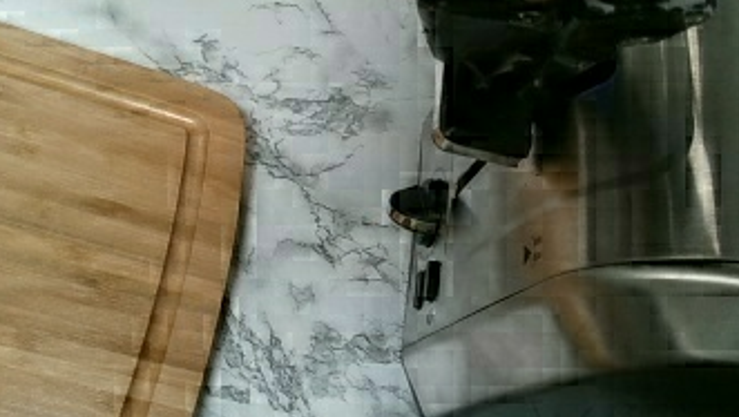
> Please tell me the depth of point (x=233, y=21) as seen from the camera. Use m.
Approximately 0.354 m.
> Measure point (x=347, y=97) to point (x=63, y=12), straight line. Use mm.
My estimate is 142 mm.
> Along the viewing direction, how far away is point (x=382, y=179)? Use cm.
Somewhere near 34.4 cm.
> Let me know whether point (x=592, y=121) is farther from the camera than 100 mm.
Yes
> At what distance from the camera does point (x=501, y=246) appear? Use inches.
About 8.1 in.
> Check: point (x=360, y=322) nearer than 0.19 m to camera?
No
